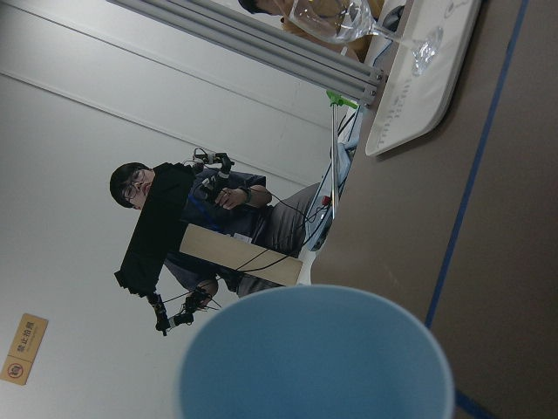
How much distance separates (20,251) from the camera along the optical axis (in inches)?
94.01

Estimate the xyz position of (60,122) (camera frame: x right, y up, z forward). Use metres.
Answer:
(-1.336, 0.544, 2.472)

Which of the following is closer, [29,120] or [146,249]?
[146,249]

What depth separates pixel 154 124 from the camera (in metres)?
2.562

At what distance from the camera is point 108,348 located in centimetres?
242.0

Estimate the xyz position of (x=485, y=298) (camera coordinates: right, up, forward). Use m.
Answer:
(0.145, -0.061, 0.285)

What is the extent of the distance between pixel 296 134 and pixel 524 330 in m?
2.531

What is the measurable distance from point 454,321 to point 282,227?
1.336 m

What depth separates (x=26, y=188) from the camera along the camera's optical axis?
2.417m

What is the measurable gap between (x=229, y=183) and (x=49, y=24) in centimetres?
177.2

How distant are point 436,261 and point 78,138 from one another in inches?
101.22

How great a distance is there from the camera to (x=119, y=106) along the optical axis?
253.3 centimetres

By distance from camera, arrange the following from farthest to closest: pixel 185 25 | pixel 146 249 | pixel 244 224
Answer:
pixel 244 224 > pixel 146 249 > pixel 185 25

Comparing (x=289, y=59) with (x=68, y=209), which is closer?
(x=289, y=59)

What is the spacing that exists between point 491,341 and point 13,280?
2.725 m

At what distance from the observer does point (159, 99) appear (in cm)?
257.5

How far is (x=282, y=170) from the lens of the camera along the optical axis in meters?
2.681

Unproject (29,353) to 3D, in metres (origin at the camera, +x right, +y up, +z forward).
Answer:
(-1.457, -0.822, 2.351)

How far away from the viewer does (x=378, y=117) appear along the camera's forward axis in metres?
0.649

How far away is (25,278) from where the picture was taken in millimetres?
2381

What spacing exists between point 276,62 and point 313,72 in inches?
2.65

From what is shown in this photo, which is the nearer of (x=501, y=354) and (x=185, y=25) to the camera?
(x=501, y=354)

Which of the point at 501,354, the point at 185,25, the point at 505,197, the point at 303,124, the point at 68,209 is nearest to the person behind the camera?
the point at 501,354
